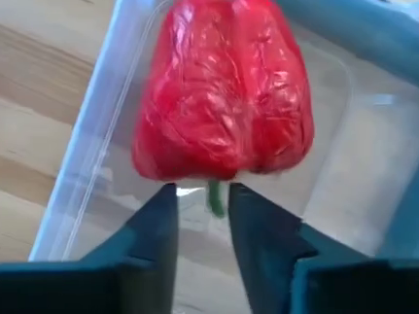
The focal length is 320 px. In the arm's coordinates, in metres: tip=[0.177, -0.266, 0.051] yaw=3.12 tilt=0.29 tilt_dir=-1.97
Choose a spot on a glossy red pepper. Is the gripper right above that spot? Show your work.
Glossy red pepper: pixel (223, 90)
Where the gripper would land: (186, 169)
Offset right in the picture: about 0.002 m
Offset up in the picture: about 0.036 m
Picture right, in the arm's axes = (cos(yaw), sin(yaw)) = (cos(3.12), sin(3.12)) = (-1.000, 0.022)
Picture up, in the arm's axes = (-sin(yaw), cos(yaw)) = (-0.022, -1.000)
Move = offset right * picture right + offset up * picture up = 0.002 * (-1.000, 0.022) + 0.036 * (-0.022, -1.000) = (-0.003, -0.036) m
Goal = tip + move = (0.177, -0.266) + (-0.003, -0.036) = (0.174, -0.302) m
Distance to move = sqrt((-0.003)^2 + (-0.036)^2) = 0.036 m
Lined up (within 0.02 m)? 0.036 >= 0.02, so no
